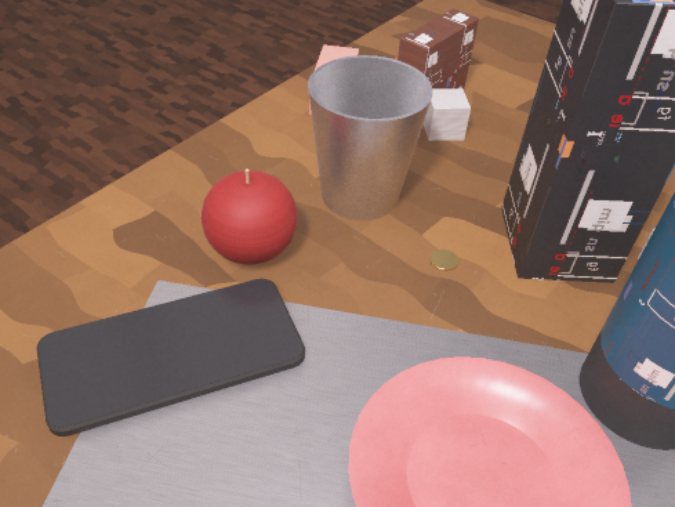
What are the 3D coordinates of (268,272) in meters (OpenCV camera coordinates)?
(-0.049, 0.014, 0.466)

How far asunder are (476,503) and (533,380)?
8.4 centimetres

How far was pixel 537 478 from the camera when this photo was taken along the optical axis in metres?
0.36

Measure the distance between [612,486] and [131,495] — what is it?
25.3 cm

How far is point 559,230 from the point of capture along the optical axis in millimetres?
441

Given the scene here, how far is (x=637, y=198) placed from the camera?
0.42 m

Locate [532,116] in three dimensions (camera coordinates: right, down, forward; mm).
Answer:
(134, -94, 462)

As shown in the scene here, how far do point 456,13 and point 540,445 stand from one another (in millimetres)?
403

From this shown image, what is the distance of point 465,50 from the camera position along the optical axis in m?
0.62

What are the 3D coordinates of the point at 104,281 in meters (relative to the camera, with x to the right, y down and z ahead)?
(-0.162, 0.019, 0.452)

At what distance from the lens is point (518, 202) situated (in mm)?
483

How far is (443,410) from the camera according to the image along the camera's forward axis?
38.4 centimetres

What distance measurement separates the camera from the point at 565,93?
40.0 centimetres

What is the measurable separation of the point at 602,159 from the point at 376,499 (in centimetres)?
23.8

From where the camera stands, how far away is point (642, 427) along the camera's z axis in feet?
1.22

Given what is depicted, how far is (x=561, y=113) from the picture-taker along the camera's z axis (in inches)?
15.94

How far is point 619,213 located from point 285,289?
0.22 metres
